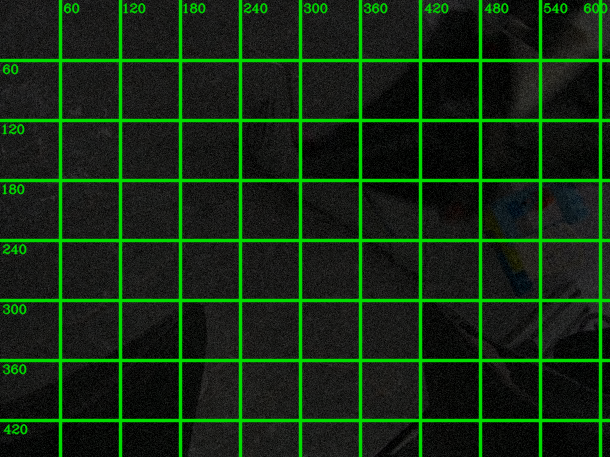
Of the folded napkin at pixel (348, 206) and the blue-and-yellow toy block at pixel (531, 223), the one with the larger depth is the blue-and-yellow toy block.
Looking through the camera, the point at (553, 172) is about 23.9 cm away.
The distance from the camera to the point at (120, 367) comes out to 9.5 cm.
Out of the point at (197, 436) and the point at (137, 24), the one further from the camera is the point at (137, 24).
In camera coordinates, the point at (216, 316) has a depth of 40.7 cm.
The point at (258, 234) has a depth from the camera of 46.3 cm.
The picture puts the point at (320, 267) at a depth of 49.3 cm.
